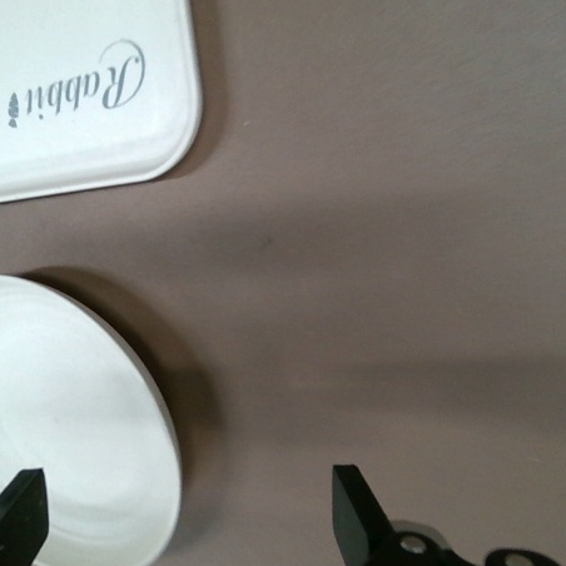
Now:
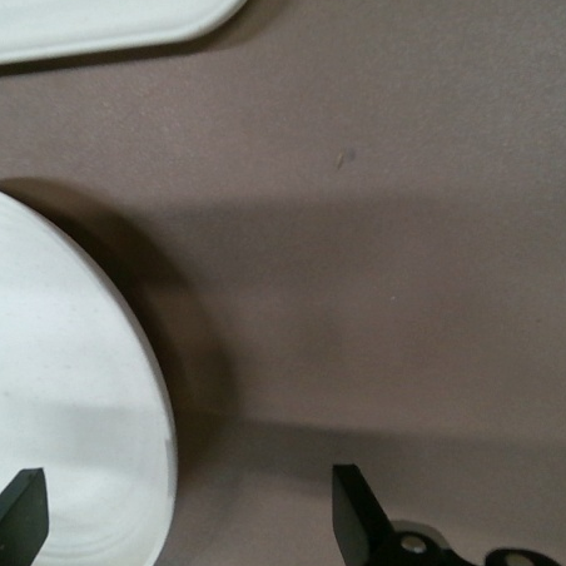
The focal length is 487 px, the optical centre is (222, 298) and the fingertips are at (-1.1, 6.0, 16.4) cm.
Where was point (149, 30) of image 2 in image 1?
[128, 173]
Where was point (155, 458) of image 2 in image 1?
[165, 457]
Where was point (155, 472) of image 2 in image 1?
[166, 468]
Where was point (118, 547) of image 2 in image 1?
[143, 527]
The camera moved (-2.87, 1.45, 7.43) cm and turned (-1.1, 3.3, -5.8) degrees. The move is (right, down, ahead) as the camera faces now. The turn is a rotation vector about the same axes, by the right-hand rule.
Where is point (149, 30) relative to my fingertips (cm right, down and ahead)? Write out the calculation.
Match in image 1: (128, 173)
Lens distortion: small
Without the rotation = (128, 173) rotated by (1.1, -3.3, 5.8) degrees = (112, 151)
Parallax in y = 151 - 30 = 121 px
Pixels from centre = 151 - 298 = -147 px
Depth = (focal length × move down - pixels from centre × move ahead) / parallax = (487 × 1.45 - (-147) × 7.43) / 121 = (706.15 - (-1092.21)) / 121 = 1798.36 / 121 = 14.9 cm
Right of the camera = (x - centre x) × depth / focal length = (149 - 222) × 14.9 / 487 = -2.2 cm
Down from the camera = (y - centre y) × depth / focal length = (30 - 298) × 14.9 / 487 = -8.2 cm
Offset = (right, down, depth) - fingertips = (-2.2, -8.2, 14.9) - (-1.1, 6.0, 16.4) = (-1.1, -14.2, -1.5) cm
Would the fingertips close on that exact spot? no
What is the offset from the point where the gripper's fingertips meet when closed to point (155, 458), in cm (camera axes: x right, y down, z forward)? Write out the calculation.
Match in image 1: (165, 457)
Lens distortion: small
Without the rotation = (165, 457) rotated by (1.1, -3.3, 5.8) degrees = (121, 440)
Parallax in x = 121 - 155 = -34 px
Pixels from centre = 121 - 222 = -101 px
Depth = (focal length × move right - pixels from centre × move ahead) / parallax = (487 × (-2.87) - (-101) × 7.43) / (-34) = (-1397.69 - (-750.43)) / (-34) = -647.26 / (-34) = 19.0 cm
Right of the camera = (x - centre x) × depth / focal length = (155 - 222) × 19.0 / 487 = -2.6 cm
Down from the camera = (y - centre y) × depth / focal length = (458 - 298) × 19.0 / 487 = 6.2 cm
Offset = (right, down, depth) - fingertips = (-2.6, 6.2, 19.0) - (-1.1, 6.0, 16.4) = (-1.5, 0.2, 2.6) cm
Would the fingertips close on that exact spot? no
